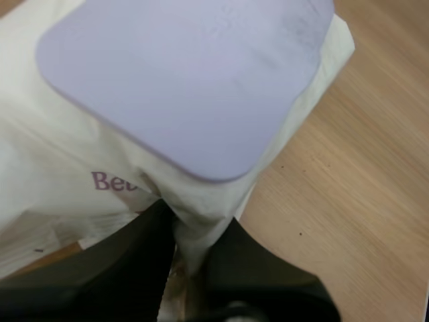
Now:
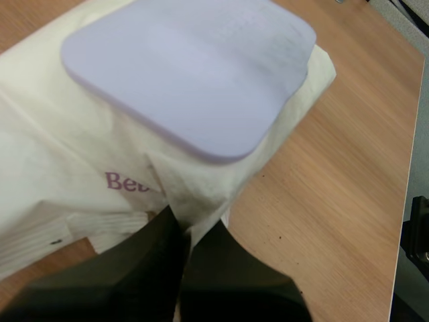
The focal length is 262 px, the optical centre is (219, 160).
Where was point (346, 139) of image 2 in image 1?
[375, 124]
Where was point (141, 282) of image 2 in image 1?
on the gripper
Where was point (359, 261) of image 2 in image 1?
[389, 259]
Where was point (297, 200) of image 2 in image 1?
[320, 192]
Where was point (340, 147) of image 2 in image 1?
[368, 134]
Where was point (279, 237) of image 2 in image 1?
[300, 234]
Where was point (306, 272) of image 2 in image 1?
[329, 271]
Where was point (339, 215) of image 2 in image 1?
[366, 209]
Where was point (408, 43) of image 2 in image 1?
out of view
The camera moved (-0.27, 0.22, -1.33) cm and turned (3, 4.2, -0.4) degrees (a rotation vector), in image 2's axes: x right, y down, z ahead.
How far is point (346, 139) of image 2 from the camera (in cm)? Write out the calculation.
Same point in image 1: (375, 124)
Lens distortion: small
Without the rotation = (375, 124) rotated by (-3, -4.2, 0.4) degrees = (349, 140)
Shift in x = 349 - 346 = 3 px, too small to triangulate
Estimated depth ≈ 25.9 cm
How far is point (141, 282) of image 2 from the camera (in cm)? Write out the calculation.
Same point in image 1: it moves with the camera, so can't triangulate
Estimated depth ≈ 6.2 cm
